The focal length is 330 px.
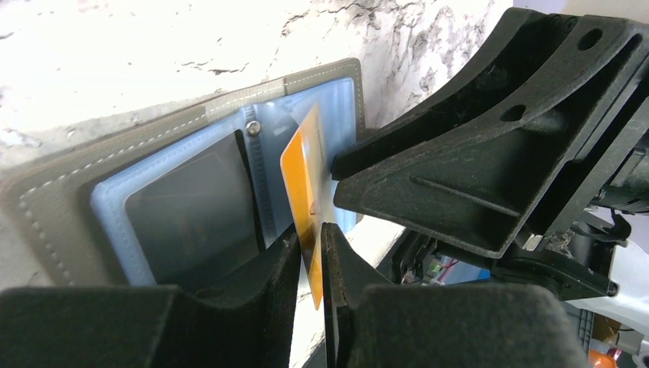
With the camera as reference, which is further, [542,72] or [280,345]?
[542,72]

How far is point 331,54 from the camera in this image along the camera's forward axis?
0.545 feet

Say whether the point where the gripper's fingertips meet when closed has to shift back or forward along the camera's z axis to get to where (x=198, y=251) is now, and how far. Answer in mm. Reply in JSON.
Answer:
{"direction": "back", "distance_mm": 25}

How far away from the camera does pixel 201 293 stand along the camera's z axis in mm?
73

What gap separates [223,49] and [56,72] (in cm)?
5.2

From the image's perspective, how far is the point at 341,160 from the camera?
176mm

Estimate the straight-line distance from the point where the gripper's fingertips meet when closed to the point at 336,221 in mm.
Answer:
42

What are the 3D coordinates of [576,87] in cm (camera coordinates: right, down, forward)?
(8.9, -3.6, 11.7)

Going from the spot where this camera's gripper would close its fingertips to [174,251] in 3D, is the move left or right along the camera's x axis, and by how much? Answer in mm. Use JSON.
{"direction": "left", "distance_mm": 46}

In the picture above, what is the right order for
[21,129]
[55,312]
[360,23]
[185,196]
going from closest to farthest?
1. [55,312]
2. [21,129]
3. [185,196]
4. [360,23]

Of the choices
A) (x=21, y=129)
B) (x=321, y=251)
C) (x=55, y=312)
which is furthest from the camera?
(x=321, y=251)

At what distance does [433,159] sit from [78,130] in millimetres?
125

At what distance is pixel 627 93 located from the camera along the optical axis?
11.8cm

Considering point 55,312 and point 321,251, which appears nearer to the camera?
point 55,312

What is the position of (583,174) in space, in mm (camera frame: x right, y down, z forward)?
(105, -6, 135)

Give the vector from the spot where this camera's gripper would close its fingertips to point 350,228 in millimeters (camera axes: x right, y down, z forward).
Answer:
(21, 7, 62)

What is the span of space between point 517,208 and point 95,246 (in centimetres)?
16.0

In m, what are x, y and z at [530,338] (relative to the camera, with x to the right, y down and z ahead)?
(0.019, 0.014, 0.030)

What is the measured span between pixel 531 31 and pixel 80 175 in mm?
189

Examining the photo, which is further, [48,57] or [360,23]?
[360,23]

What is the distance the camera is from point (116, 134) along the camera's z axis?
9.7 centimetres

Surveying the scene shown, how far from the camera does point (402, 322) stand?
31 mm

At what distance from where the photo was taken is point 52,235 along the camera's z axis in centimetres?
9.0

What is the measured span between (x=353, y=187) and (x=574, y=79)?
91 mm

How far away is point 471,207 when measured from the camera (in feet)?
0.502

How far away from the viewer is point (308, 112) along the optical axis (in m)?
0.151

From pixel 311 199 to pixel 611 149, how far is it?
119 millimetres
